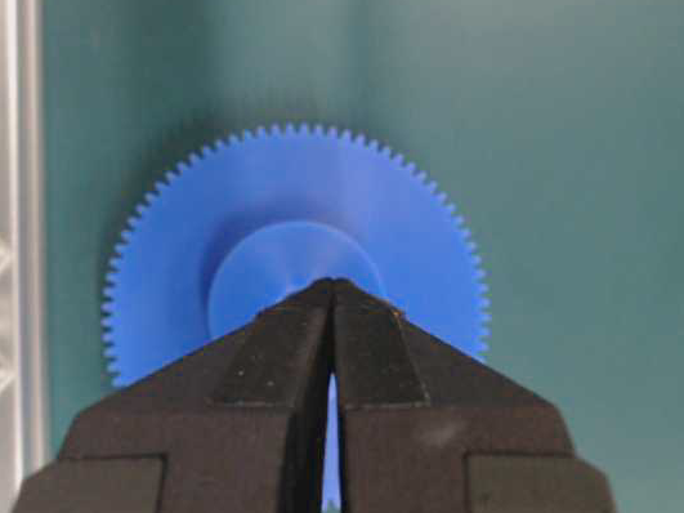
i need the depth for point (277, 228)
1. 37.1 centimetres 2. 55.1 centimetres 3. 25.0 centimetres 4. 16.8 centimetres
3
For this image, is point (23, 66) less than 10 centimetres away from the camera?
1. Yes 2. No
2
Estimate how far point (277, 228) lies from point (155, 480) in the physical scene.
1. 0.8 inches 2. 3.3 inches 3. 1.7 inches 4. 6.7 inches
4
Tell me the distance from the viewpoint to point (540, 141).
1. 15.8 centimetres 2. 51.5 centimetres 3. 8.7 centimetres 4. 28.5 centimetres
4
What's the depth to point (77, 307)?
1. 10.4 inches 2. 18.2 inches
1
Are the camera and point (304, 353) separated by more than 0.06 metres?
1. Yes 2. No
1
